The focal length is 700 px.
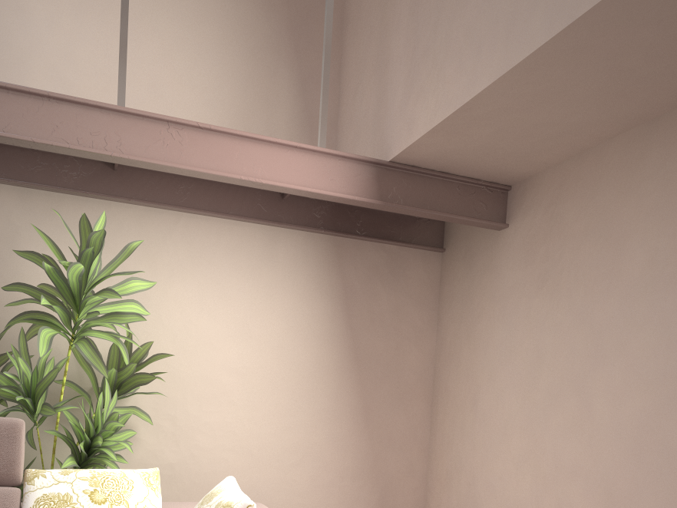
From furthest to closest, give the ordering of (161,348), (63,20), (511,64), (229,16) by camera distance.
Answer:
(229,16) → (63,20) → (161,348) → (511,64)

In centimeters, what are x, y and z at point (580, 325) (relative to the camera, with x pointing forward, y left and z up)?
(299, -105, -30)

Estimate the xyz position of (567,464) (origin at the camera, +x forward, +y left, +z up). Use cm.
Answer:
(288, -100, -89)

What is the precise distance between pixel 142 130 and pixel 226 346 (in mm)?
1196

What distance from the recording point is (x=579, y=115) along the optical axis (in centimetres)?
287

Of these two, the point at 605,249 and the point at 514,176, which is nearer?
the point at 605,249

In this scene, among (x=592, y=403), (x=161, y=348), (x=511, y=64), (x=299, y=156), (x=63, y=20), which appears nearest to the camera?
(x=511, y=64)

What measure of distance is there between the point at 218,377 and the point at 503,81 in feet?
6.88

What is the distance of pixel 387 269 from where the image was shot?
4243mm

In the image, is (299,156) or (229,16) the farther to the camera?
(229,16)

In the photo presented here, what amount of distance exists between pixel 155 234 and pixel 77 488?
5.27 feet

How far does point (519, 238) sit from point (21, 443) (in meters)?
2.45

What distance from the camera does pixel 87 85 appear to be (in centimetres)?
396

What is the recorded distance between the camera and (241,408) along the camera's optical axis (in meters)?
3.81

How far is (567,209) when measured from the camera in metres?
3.24

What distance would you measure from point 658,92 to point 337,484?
2534 millimetres

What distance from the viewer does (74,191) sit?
3704mm

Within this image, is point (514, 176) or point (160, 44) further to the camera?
point (160, 44)

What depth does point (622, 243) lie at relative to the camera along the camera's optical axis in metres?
2.85

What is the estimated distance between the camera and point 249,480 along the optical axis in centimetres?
375

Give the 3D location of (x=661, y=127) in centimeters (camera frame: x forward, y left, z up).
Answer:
(278, -122, 46)

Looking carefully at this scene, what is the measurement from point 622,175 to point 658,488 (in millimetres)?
1268

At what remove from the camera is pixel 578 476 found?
280 centimetres
